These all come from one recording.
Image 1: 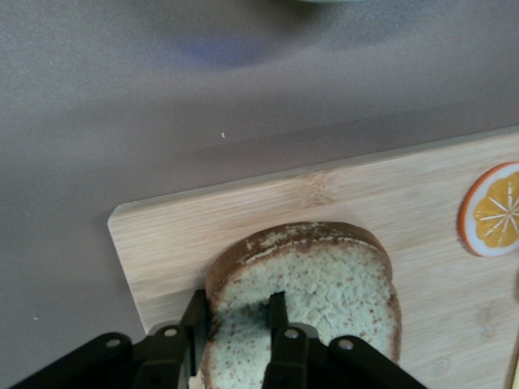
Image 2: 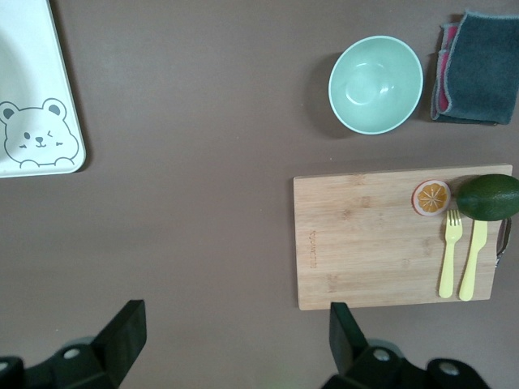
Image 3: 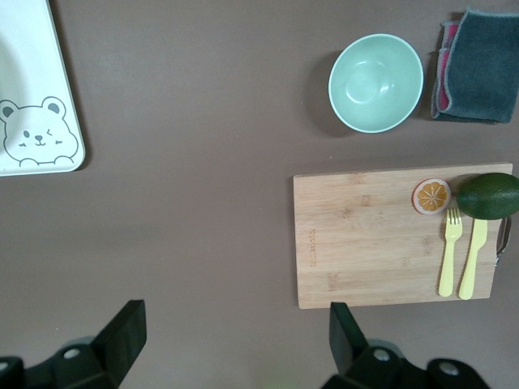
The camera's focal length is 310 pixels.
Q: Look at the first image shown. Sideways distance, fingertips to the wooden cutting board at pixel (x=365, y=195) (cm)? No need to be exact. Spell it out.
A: six centimetres to the right
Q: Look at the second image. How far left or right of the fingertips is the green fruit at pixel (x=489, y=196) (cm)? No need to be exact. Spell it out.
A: thirty-two centimetres to the right
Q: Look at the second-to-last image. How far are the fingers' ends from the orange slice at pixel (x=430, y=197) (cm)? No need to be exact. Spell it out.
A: forty-two centimetres
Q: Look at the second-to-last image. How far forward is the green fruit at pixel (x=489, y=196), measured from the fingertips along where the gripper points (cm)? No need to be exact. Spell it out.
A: twenty-six centimetres
